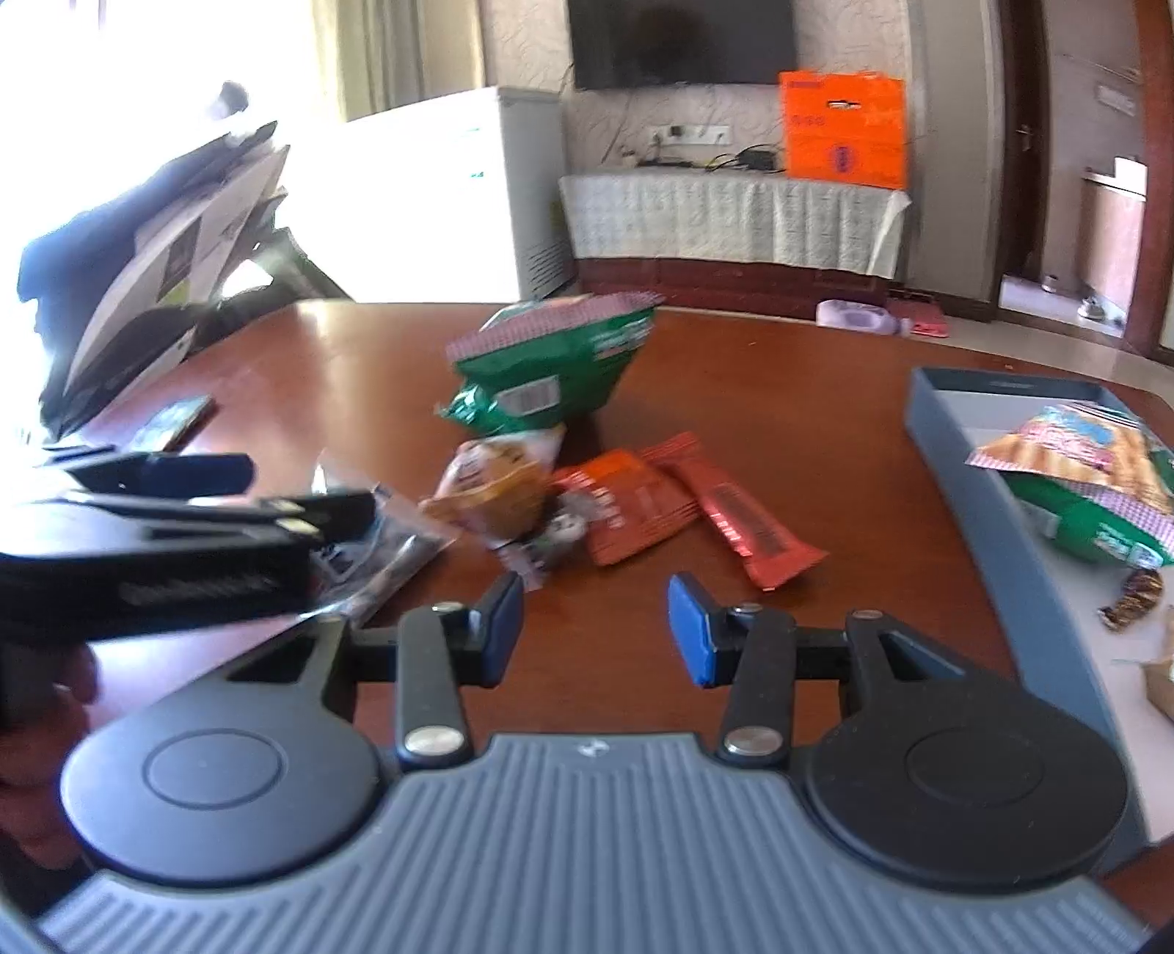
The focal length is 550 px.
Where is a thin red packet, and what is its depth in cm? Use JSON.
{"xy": [772, 551], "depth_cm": 22.5}
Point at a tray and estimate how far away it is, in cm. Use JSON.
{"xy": [1045, 594], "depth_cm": 14.9}
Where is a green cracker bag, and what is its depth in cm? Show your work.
Position in the image: (540, 365)
Edges: (544, 302), (560, 422)
Size in pixels = √((560 - 544)² + (422 - 302)²) = 121 px
Actual size ≈ 6.5 cm
Depth = focal length · actual size / size in pixels = 550 · 6.5 / 121 = 29.5 cm
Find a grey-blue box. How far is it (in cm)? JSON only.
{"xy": [1009, 577], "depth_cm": 18.0}
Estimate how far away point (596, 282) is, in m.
2.069
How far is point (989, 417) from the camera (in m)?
0.285
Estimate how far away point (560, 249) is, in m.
2.196
